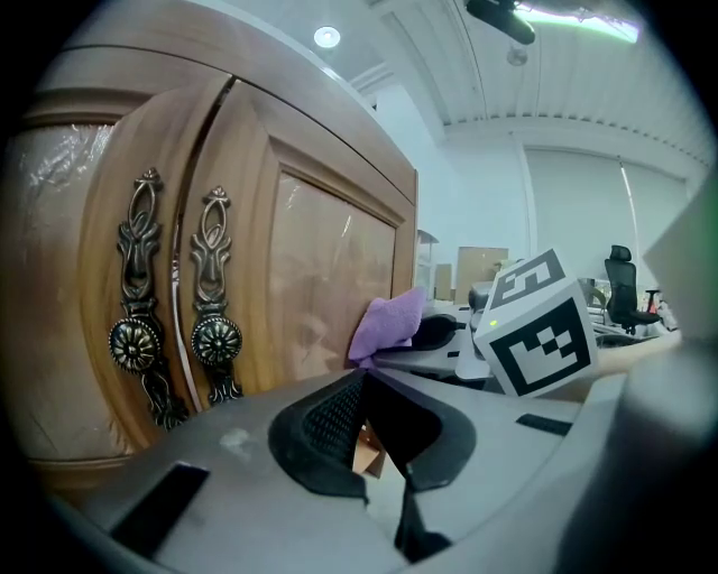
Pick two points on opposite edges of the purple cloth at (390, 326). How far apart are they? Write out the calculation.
Physical size: about 5.0 cm
Endpoints: (365, 313), (409, 337)
Size in pixels = sqrt((409 - 365)^2 + (337 - 313)^2) = 50 px
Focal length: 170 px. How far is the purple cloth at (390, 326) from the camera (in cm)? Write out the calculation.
Depth = focal length * physical size / size in pixels = 170 * 5.0 / 50 = 17.0 cm
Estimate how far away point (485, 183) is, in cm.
164.5
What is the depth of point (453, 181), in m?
1.887
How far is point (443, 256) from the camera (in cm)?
206.1
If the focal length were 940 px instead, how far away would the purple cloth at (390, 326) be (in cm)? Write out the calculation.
Depth = focal length * physical size / size in pixels = 940 * 5.0 / 50 = 94.0 cm
